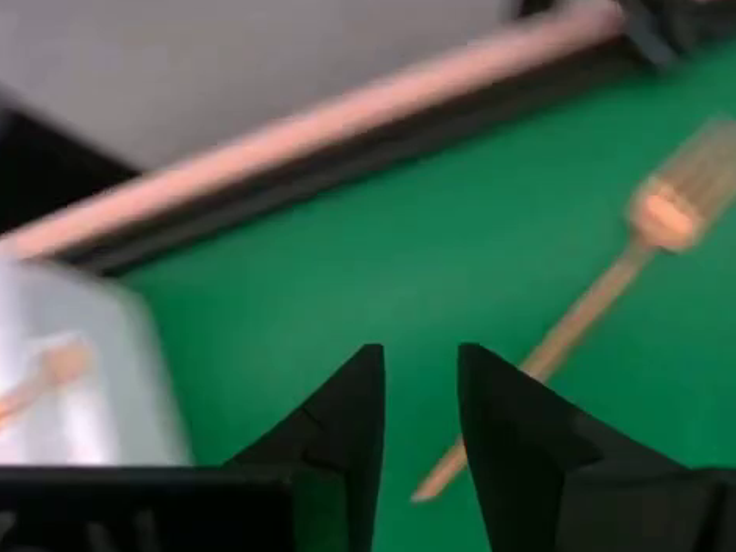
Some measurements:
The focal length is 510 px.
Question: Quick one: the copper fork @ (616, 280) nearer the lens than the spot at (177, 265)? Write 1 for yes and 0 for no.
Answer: 1

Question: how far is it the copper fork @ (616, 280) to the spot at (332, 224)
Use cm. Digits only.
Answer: 12.2

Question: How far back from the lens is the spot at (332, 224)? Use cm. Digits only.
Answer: 23.0

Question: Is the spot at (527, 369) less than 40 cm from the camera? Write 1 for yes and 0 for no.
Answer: 1

